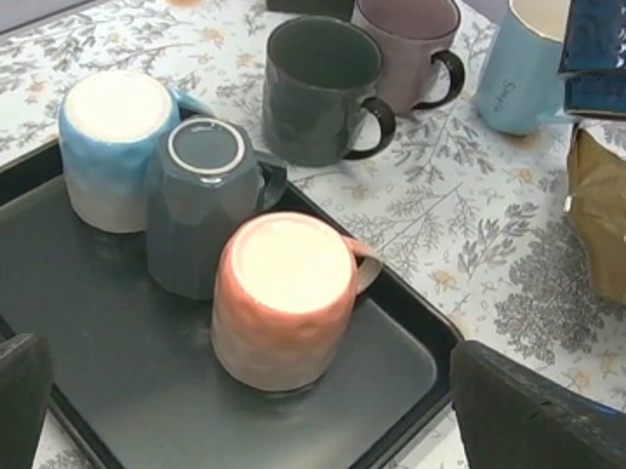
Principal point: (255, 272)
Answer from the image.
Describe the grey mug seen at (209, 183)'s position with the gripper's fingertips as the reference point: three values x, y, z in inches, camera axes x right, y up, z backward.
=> (-1.0, 2.8, -9.9)
